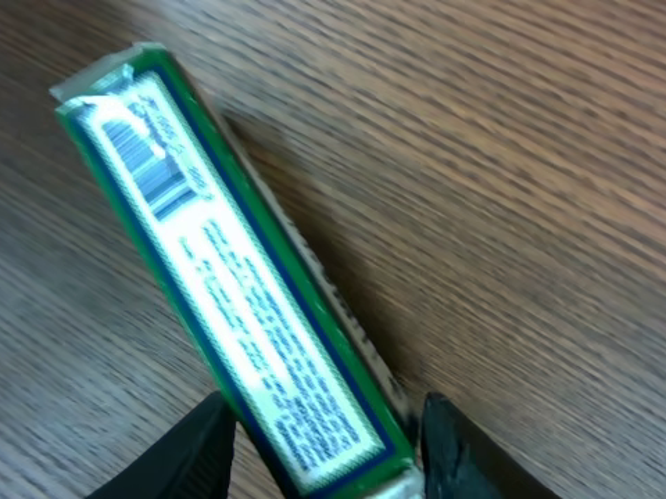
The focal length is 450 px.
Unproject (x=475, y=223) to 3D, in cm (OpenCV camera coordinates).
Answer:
(3.4, -0.6, 10.7)

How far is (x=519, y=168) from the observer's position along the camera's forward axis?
106 mm

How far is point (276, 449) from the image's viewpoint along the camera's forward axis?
3.19 inches

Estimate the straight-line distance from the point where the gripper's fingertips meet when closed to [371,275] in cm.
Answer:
3.5

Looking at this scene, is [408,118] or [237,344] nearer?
[237,344]

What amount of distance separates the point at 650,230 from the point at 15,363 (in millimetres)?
171

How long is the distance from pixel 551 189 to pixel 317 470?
3.13 inches

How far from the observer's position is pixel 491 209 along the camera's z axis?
10.7 cm

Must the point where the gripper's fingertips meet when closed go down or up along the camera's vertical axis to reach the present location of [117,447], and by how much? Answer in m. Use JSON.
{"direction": "down", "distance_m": 0.021}

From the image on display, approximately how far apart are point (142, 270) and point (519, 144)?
102mm

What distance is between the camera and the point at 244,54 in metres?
0.118

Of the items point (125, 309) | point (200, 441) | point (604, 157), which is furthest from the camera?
point (125, 309)

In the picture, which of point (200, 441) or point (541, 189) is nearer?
point (200, 441)

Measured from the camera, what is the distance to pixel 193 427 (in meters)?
0.074

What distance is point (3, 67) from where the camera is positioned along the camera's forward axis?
13.1 cm

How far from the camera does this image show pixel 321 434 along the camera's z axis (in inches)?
3.17

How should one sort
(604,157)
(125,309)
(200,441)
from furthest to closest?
1. (125,309)
2. (604,157)
3. (200,441)

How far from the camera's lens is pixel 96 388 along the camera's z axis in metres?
0.126

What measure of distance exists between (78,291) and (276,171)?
0.067 m

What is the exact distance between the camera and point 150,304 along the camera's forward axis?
122 mm

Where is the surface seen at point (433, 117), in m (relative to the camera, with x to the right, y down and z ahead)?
(0.024, -0.032, 0.109)

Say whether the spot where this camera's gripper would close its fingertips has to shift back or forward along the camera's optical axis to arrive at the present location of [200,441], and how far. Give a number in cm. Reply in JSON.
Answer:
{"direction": "back", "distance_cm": 2.4}

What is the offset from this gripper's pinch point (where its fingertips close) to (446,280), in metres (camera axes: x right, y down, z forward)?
(0.029, -0.027, 0.014)

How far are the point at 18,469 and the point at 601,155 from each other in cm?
17.9

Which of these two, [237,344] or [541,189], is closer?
[237,344]

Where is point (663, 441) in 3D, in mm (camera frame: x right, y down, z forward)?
(74, 43, 100)

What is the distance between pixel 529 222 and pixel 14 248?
0.142m
